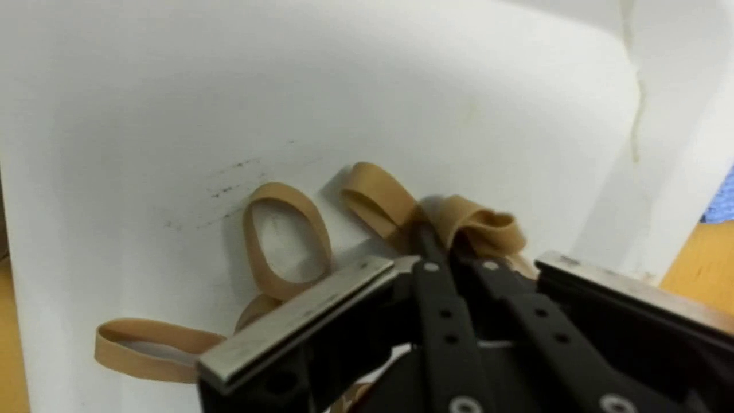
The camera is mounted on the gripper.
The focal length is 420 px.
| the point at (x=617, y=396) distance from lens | 7.6 cm |
